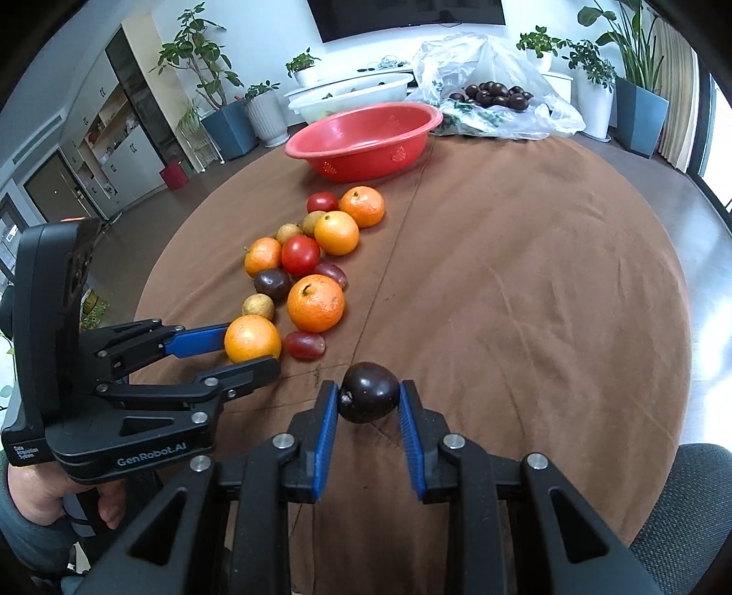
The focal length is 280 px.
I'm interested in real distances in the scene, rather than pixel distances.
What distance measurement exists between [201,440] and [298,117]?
8.846ft

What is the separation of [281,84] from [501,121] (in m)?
2.31

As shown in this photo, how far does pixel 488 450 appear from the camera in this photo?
12.3 centimetres

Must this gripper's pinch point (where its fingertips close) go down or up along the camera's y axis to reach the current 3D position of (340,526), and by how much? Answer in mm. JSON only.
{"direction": "down", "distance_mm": 72}

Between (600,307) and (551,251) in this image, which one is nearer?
(600,307)

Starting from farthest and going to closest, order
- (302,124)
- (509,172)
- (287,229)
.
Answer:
(302,124) > (509,172) > (287,229)

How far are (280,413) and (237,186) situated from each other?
1.350ft

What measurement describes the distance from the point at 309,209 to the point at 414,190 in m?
0.11

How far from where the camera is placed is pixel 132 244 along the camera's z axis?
188.7cm

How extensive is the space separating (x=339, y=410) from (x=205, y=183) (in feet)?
8.76

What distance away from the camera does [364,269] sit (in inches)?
8.43

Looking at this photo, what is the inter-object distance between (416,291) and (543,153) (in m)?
0.30

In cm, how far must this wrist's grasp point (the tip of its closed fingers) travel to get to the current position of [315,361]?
6.0

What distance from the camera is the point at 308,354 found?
0.17 m

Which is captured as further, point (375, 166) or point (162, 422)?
point (375, 166)

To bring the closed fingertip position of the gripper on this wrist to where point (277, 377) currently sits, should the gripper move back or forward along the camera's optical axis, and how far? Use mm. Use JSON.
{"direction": "forward", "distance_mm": 36}

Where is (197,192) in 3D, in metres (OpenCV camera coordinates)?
(-1.465, -1.077, 1.926)

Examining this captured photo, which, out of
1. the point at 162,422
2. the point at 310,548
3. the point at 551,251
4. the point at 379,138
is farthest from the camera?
the point at 379,138

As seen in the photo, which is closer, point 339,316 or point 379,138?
point 339,316

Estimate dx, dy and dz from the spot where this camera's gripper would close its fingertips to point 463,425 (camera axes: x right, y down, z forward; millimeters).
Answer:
(50, 20, 5)

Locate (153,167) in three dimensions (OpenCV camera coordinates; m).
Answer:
(-2.632, -1.843, 2.320)

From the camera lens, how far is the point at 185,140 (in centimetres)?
199.2

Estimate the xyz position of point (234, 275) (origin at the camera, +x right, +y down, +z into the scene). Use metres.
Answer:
(-0.132, -0.042, 0.255)

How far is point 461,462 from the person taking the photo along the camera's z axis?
0.07 meters

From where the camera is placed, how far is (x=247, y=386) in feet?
0.47

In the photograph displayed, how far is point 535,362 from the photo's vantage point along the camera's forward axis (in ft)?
0.46

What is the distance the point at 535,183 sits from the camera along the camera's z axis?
23.6 cm
